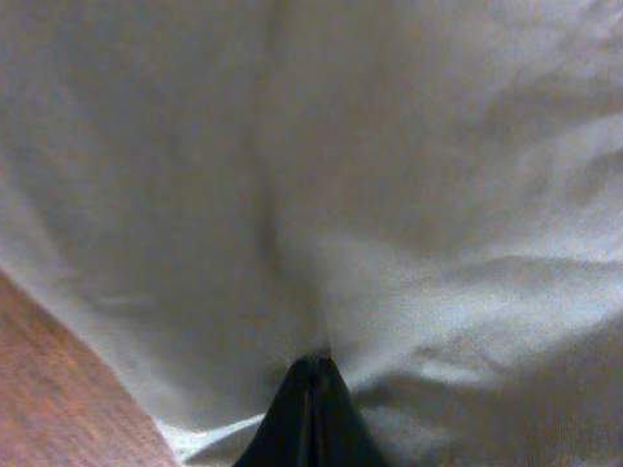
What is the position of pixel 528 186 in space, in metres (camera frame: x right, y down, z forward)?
(0.053, -0.012, 0.101)

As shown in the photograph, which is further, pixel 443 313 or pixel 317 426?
pixel 443 313

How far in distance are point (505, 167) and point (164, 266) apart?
0.273 ft

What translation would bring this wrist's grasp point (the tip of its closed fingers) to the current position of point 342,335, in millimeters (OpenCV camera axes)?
(7, -10, 5)

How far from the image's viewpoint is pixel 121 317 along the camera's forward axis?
9.8 centimetres

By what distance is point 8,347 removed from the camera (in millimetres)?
97

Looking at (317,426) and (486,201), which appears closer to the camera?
(317,426)

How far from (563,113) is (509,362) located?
63mm

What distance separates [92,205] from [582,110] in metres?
0.117

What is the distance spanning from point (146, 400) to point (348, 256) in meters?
0.060

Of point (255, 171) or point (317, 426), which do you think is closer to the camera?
point (317, 426)

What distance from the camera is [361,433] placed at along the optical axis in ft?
0.205

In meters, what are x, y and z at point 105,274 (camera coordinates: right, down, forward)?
(-0.047, 0.009, 0.096)

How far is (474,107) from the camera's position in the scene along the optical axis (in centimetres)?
9.7

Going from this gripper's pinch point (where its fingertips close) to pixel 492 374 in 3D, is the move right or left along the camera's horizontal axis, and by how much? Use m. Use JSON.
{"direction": "right", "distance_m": 0.044}

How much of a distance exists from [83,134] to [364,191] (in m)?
0.063

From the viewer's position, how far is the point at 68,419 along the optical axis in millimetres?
101

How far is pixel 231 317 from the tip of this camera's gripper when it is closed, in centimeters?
2.4

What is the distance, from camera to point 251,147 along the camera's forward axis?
93 mm

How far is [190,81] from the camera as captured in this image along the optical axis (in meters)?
0.090

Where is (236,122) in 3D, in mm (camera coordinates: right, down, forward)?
(-16, -24, 92)

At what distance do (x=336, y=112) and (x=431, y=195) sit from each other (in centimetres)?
3.0

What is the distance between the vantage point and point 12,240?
0.093 meters

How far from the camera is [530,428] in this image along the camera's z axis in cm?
10.4

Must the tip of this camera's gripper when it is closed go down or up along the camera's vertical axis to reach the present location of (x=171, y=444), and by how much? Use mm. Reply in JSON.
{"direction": "down", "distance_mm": 19}
